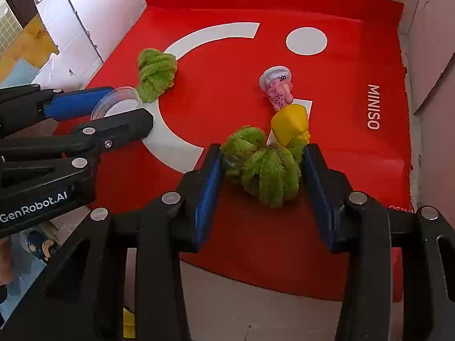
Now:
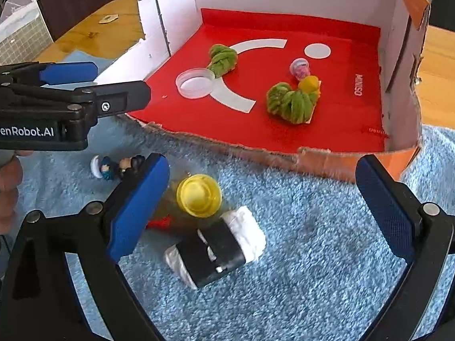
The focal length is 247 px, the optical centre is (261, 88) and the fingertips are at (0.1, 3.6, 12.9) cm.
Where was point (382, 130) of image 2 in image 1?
[409, 202]
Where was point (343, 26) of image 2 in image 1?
out of view
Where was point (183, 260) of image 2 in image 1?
out of view
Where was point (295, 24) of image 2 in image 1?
out of view
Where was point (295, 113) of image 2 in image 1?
[266, 195]
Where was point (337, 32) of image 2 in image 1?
[336, 8]
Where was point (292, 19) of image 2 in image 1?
out of view
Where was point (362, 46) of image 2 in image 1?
[376, 30]
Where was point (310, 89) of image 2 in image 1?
[293, 135]
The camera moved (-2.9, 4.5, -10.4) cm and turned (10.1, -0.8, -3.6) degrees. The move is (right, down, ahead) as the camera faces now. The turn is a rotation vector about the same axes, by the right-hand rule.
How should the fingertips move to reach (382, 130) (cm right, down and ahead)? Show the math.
Same point in image 1: (409, 202)
Lens distortion: too large to triangulate
Depth ≈ 18.9 cm
Right of the camera ≈ 10.3 cm
Down from the camera ≈ 3.6 cm
Offset = (right, down, depth) - fingertips = (10.3, 3.6, 18.9) - (0.1, 3.6, 12.9) = (10.2, 0.0, 6.0) cm
Between the fingers? no
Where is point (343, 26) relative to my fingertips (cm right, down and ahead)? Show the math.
Same point in image 1: out of view, so can't triangulate
Depth ≈ 29.8 cm
Right of the camera ≈ 10.6 cm
Down from the camera ≈ -8.0 cm
Offset = (right, down, depth) - fingertips = (10.6, -8.0, 29.8) - (0.1, 3.6, 12.9) = (10.5, -11.6, 16.9) cm
Between the fingers? no
